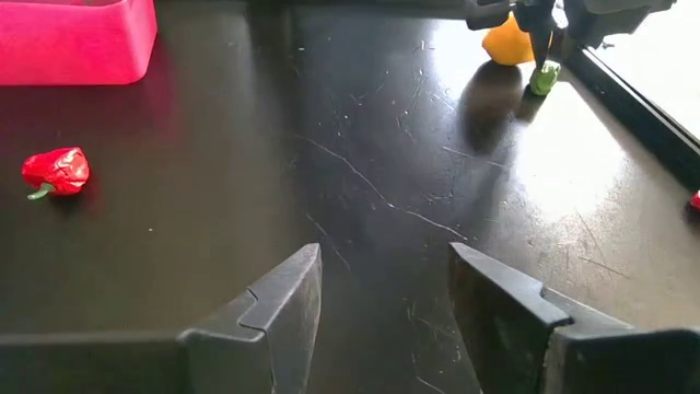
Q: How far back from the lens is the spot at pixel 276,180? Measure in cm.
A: 25.4 cm
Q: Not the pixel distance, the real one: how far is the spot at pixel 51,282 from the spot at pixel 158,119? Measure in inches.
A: 5.5 in
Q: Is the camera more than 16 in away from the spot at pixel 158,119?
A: nope
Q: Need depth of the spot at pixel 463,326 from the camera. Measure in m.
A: 0.092 m
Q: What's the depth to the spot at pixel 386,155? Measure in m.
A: 0.286 m
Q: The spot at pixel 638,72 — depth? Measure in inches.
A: 17.6 in
